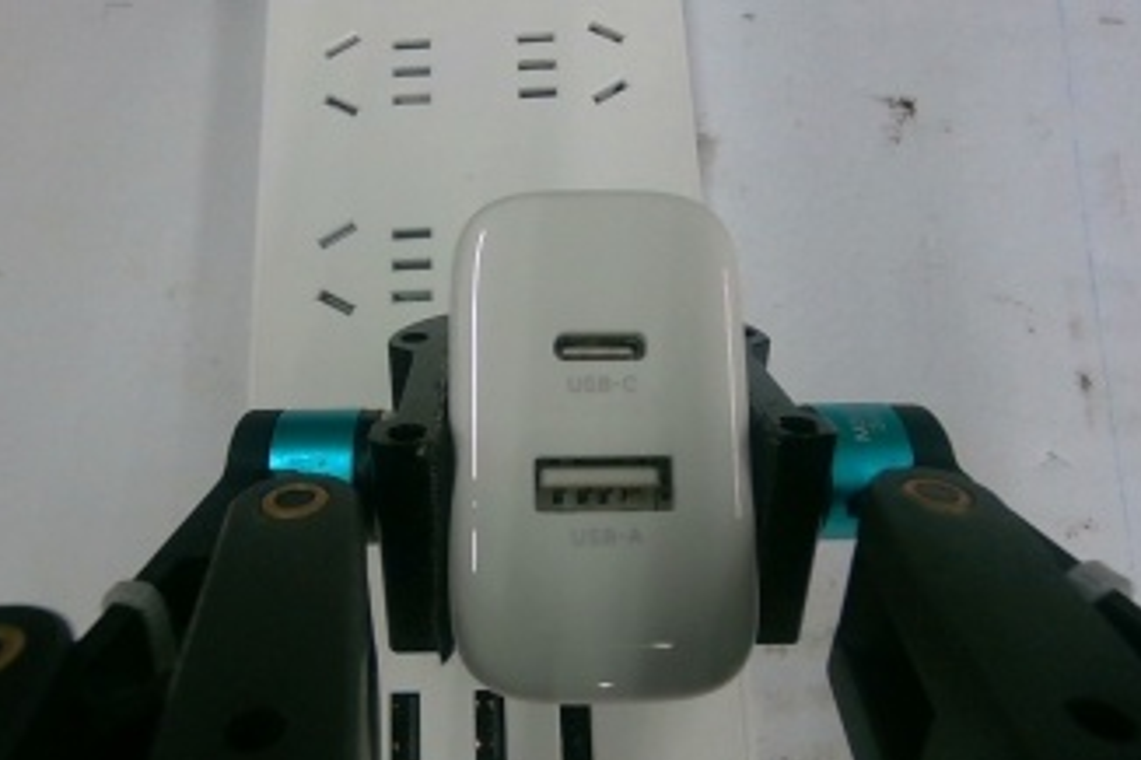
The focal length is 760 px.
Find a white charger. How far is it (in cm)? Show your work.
Pixel: (600, 516)
Edge pixels: (602, 194), (602, 698)
Span in pixels = 698 − 194 = 504 px
True span ≈ 6.0 cm
Depth = focal length × true span ÷ span in pixels = 760 × 6.0 ÷ 504 = 9.0 cm
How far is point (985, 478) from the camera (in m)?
0.161
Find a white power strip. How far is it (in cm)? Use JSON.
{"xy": [446, 106], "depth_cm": 15.2}
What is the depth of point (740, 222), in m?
0.176
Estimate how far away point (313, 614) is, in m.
0.060
